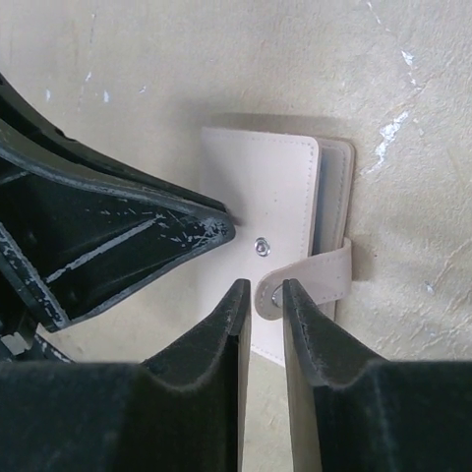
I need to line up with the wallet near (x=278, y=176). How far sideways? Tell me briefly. Roughly 0.5cm right.
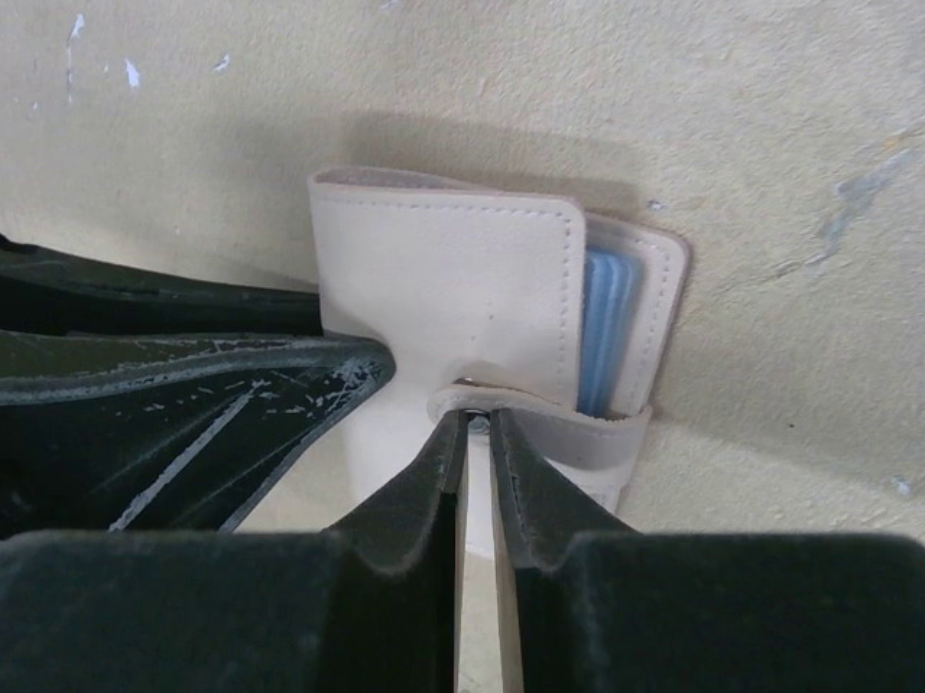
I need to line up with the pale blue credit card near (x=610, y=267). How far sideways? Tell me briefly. Roughly 2.9cm right.
